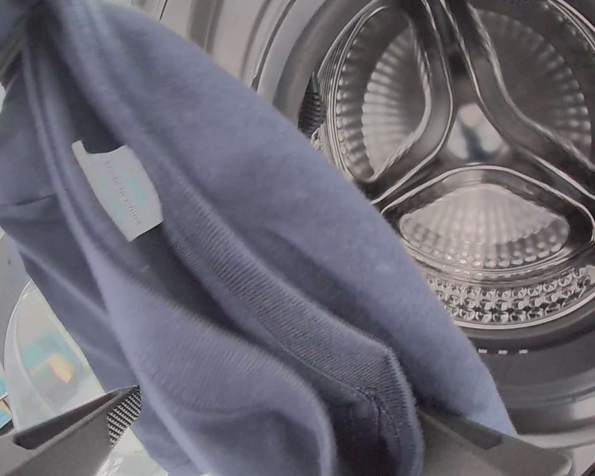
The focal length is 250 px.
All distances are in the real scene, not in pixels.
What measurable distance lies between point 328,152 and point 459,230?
0.274 m

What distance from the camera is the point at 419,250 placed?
1.525ft

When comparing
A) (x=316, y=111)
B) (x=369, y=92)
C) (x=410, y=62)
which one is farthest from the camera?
(x=369, y=92)

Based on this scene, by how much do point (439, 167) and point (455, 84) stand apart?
125 mm

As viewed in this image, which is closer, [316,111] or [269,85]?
[269,85]

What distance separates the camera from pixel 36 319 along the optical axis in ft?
0.627

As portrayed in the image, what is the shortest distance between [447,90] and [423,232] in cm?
24.3

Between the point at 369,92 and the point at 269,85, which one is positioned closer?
the point at 269,85

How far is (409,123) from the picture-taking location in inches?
14.52

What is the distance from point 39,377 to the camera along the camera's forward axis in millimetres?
193

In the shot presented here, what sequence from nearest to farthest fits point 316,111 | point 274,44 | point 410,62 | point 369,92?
point 274,44 → point 316,111 → point 410,62 → point 369,92

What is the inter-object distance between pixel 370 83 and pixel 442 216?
25.1 cm

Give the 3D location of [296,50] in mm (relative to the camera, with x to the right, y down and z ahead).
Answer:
(3, -114, 135)

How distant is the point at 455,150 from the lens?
34.2 cm

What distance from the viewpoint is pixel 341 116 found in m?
0.446

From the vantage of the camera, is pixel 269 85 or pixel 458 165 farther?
pixel 458 165

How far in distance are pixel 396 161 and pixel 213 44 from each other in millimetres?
344

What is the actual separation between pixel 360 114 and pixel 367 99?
0.099 ft

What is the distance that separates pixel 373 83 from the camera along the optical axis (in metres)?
0.382

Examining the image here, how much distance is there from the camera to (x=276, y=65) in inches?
5.60

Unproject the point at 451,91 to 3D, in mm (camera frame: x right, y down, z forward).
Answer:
(215, -200, 300)

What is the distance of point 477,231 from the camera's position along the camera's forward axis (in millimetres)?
386

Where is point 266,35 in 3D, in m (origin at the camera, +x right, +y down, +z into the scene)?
(-0.014, -0.130, 0.137)
